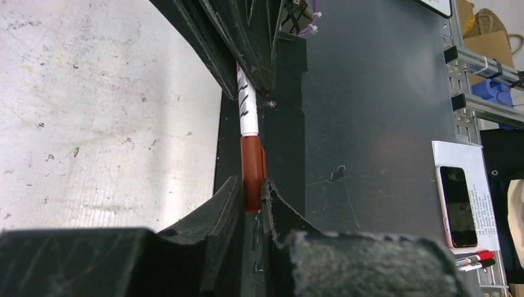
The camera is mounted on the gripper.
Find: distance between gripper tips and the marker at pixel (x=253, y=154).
1.6 cm
